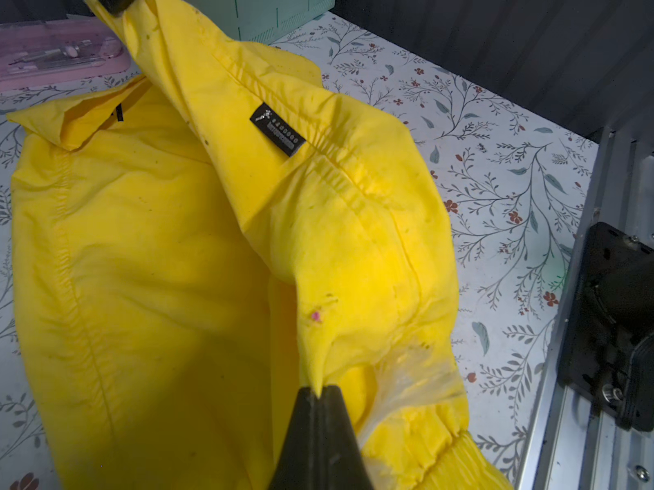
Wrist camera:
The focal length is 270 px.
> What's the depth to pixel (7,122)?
Pixel (7,122) sits about 290mm away.
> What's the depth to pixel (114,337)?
Pixel (114,337) sits about 201mm away.
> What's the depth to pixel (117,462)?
Pixel (117,462) sits about 171mm away.
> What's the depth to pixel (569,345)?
Pixel (569,345) sits about 259mm away.
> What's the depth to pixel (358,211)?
Pixel (358,211) sits about 129mm away.
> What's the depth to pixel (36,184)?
Pixel (36,184) sits about 238mm away.
